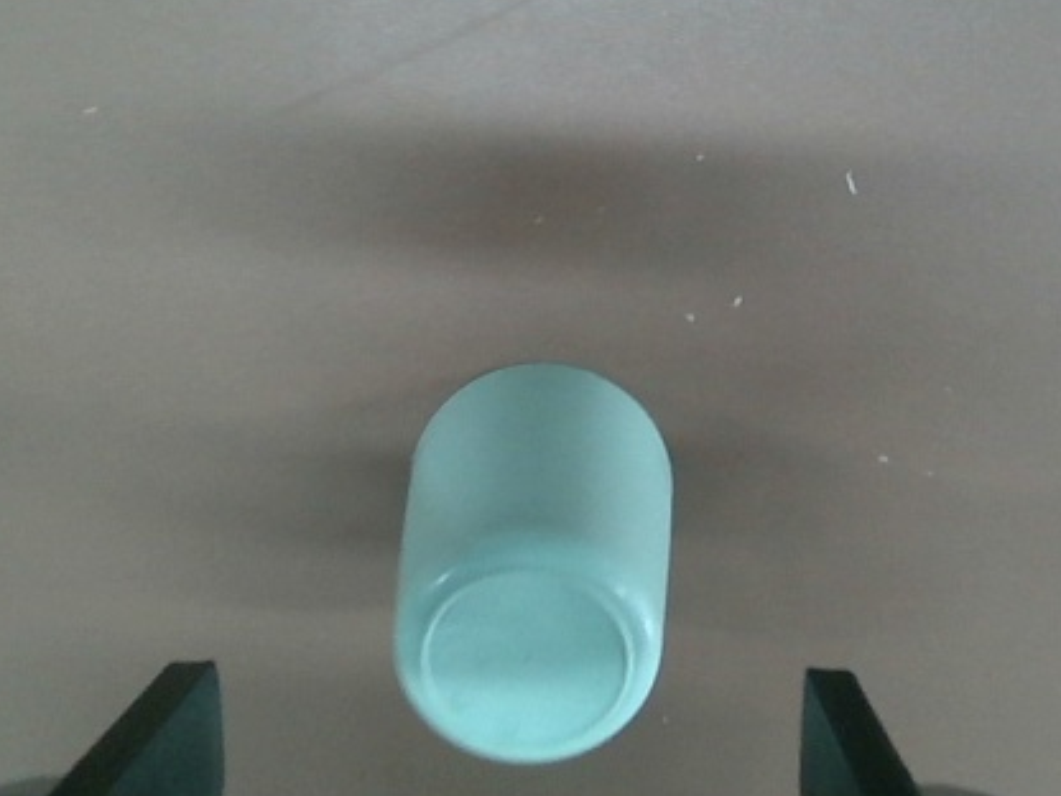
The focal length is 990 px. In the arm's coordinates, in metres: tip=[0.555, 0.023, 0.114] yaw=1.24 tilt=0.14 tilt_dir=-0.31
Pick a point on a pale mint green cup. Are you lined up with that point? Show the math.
Pale mint green cup: at (539, 501)
Going straight down, the gripper lands at: (530, 599)
Offset right in the picture ≈ 0.002 m
Offset up in the picture ≈ 0.013 m
Picture right, in the arm's axes = (cos(yaw), sin(yaw)) = (cos(1.24), sin(1.24)) = (0.325, 0.946)
Picture up, in the arm's axes = (-sin(yaw), cos(yaw)) = (-0.946, 0.325)
Move = offset right * picture right + offset up * picture up = 0.002 * (0.325, 0.946) + 0.013 * (-0.946, 0.325) = (-0.012, 0.006) m
Goal = tip + move = (0.555, 0.023) + (-0.012, 0.006) = (0.543, 0.029) m
Length of the move = sqrt((-0.012)^2 + 0.006^2) = 0.013 m
Lined up (within 0.02 m)? 0.013 < 0.02, so yes
